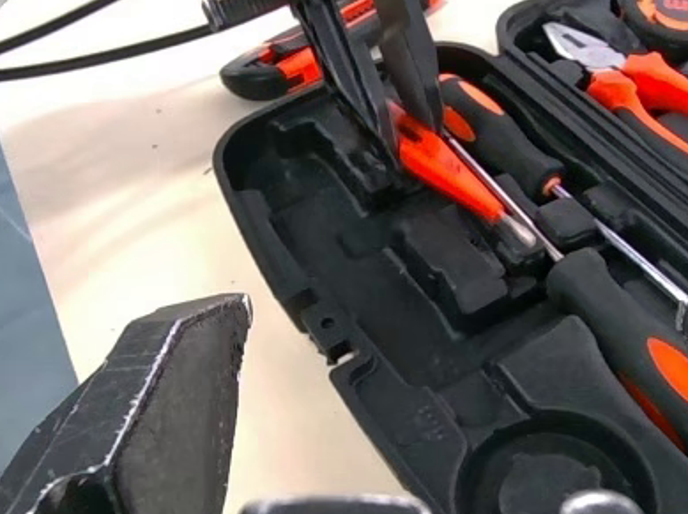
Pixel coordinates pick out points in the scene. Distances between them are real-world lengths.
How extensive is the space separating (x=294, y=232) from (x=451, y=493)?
0.439 feet

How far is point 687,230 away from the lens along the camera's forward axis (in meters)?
0.245

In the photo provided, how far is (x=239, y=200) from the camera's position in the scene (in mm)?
286

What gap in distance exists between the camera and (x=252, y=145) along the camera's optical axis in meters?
0.317

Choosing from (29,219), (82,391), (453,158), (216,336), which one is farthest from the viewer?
(29,219)

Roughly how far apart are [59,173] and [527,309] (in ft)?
0.769

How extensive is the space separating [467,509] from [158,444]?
0.153m

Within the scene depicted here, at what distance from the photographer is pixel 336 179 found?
314 millimetres

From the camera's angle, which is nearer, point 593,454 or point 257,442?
point 593,454

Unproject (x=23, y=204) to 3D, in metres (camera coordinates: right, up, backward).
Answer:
(-0.147, 0.024, -0.347)

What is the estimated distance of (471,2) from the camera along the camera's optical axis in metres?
0.408

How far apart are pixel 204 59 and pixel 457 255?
8.56 inches

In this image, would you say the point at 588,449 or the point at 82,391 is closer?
the point at 82,391

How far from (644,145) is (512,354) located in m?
0.108

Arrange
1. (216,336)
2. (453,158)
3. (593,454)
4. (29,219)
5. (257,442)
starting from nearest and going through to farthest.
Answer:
(216,336) → (593,454) → (257,442) → (453,158) → (29,219)

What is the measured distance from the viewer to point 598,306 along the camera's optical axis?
0.764ft

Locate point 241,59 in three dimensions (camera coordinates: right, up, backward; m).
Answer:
(-0.052, 0.102, -0.379)

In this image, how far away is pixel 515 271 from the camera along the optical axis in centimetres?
25.4

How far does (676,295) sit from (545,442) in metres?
0.074

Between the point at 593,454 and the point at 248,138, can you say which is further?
the point at 248,138

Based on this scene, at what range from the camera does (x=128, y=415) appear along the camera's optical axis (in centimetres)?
6.5

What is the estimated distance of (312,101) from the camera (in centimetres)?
32.5

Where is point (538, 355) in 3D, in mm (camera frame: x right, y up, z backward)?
(64, -33, -227)
